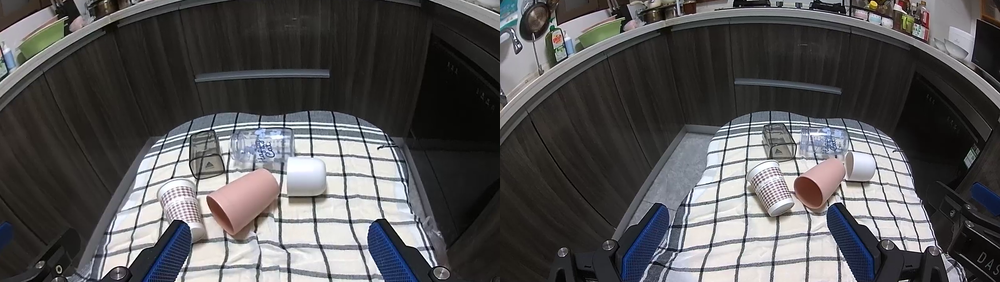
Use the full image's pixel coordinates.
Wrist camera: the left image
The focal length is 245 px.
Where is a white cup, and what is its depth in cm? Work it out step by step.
Position in the image: (306, 177)
Opposite edges: (285, 176), (326, 176)
Size in the image = 326 - 285 = 41 px
Physical size ~ 6.6 cm
Distance from the camera = focal length * physical size / size in the image = 245 * 6.6 / 41 = 39.4 cm
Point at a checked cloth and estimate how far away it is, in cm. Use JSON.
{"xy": [296, 280], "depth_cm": 31.1}
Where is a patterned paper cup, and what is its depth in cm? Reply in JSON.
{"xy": [181, 204], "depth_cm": 35.1}
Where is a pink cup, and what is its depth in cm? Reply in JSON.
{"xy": [242, 200], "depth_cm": 35.0}
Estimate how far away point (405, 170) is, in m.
0.446
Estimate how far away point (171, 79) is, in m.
1.001
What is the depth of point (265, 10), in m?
0.781
